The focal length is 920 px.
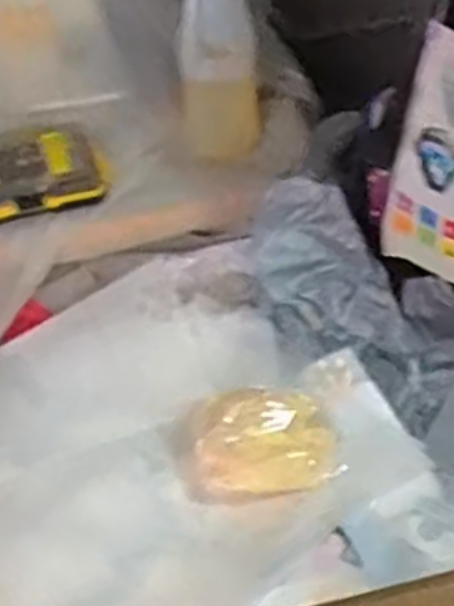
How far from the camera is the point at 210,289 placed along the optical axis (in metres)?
1.124

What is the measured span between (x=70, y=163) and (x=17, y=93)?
101mm

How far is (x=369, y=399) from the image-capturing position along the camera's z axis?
100.8cm

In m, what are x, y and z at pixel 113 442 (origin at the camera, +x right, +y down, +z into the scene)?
(-0.121, 0.151, 0.980)

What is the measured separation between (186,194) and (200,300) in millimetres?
136

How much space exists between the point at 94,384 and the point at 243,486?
203 millimetres

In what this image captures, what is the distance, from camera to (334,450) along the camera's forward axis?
0.949 m

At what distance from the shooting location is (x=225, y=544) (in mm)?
893

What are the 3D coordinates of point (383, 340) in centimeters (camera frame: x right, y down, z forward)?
(17.9, 4.4, 105.0)

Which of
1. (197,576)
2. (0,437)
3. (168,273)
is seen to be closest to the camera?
(197,576)

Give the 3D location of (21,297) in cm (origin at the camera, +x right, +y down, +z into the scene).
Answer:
(-24.0, -0.4, 110.0)

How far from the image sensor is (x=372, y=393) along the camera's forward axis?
1.014 m

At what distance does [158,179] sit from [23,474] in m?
0.384

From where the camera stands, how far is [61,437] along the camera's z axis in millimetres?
978

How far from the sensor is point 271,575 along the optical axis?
0.878 meters

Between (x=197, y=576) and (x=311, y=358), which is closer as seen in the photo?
(x=197, y=576)

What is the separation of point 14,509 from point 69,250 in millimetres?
326

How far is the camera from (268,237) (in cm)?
103.3

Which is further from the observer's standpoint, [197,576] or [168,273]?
[168,273]

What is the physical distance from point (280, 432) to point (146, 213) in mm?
336

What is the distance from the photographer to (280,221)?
1.026 meters

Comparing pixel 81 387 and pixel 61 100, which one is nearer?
pixel 81 387

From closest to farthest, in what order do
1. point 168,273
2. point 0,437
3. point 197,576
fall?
point 197,576, point 0,437, point 168,273
